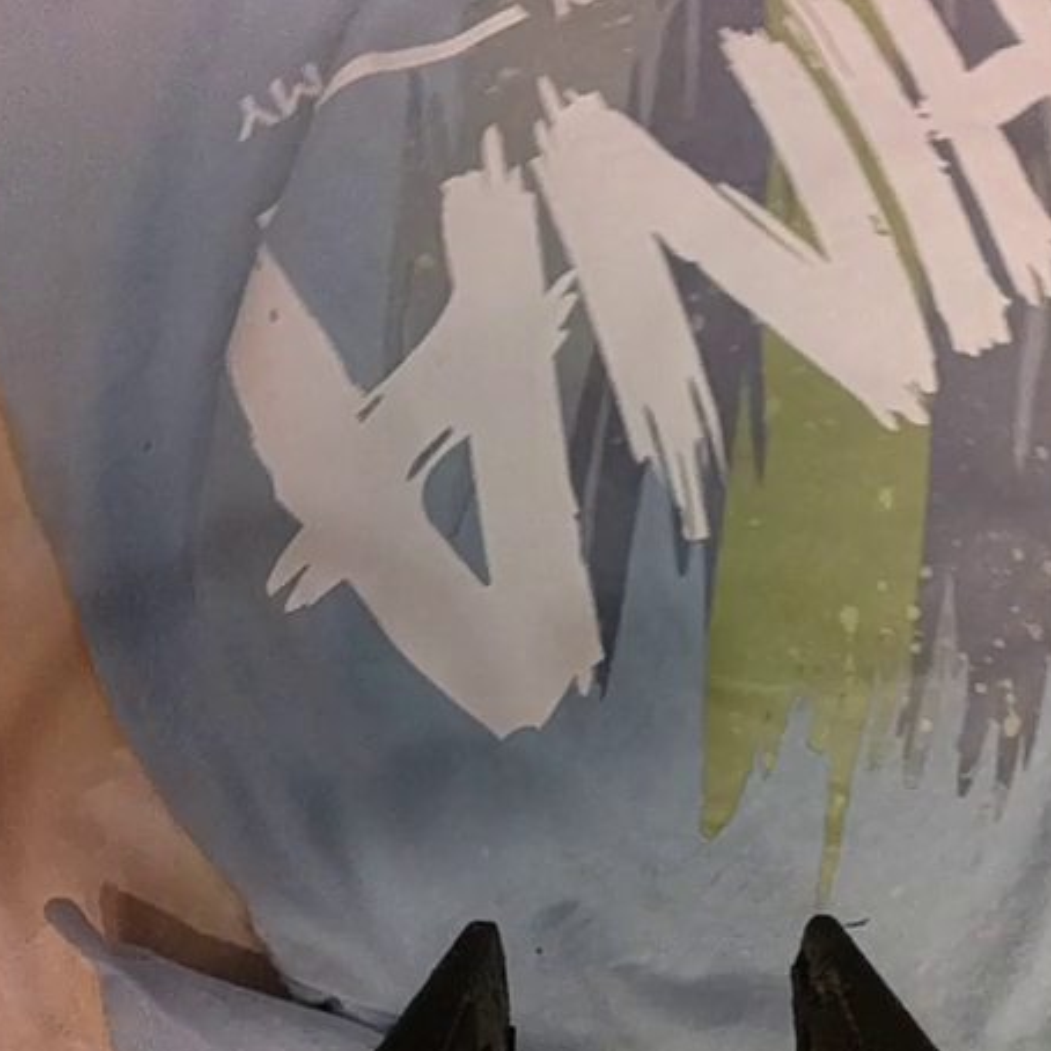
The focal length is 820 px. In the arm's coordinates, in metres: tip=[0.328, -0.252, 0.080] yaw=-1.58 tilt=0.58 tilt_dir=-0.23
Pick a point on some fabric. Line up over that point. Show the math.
Fabric: pixel (591, 827)
Where the gripper would land: (599, 834)
Error right in the image: about -0.002 m
Error up in the image: about 0.001 m
Image right, in the arm's axes = (cos(yaw), sin(yaw)) = (cos(-1.58), sin(-1.58)) = (-0.009, -1.000)
Image up, in the arm's axes = (-sin(yaw), cos(yaw)) = (1.000, -0.009)
Move = error right * image right + error up * image up = -0.002 * (-0.009, -1.000) + 0.001 * (1.000, -0.009) = (0.001, 0.002) m
Target = tip + move = (0.328, -0.252) + (0.001, 0.002) = (0.329, -0.250) m
Distance to move = sqrt(0.001^2 + 0.002^2) = 0.002 m
Lined up to begin with (within 0.02 m)? 0.002 < 0.02, so yes
